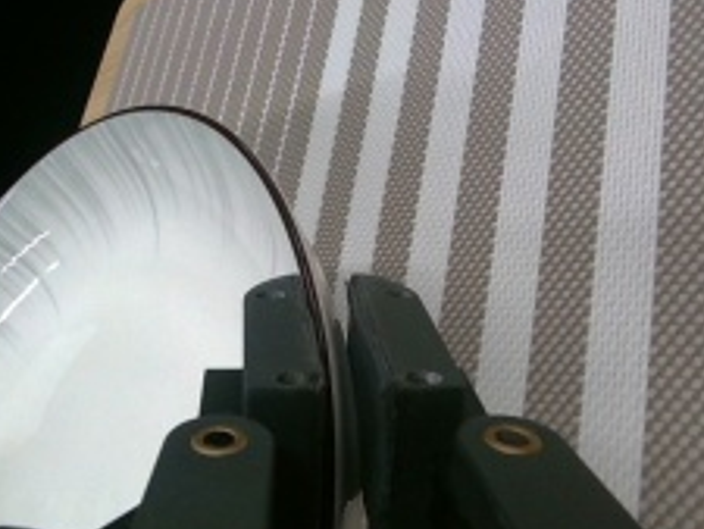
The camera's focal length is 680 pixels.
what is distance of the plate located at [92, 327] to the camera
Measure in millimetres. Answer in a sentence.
Relative to the camera, the plate located at [92, 327] sits at a depth of 197 mm.

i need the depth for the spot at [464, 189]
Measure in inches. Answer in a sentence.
The estimated depth of the spot at [464, 189] from the camera is 6.7 in.

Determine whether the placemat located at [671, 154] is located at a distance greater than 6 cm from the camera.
Yes

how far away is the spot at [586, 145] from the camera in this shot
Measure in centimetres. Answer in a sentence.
In camera coordinates, the spot at [586, 145] has a depth of 15.4 cm.

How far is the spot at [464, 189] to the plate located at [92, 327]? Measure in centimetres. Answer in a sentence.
Measured point to point, the spot at [464, 189] and the plate located at [92, 327] are 11.4 cm apart.

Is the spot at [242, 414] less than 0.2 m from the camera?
Yes

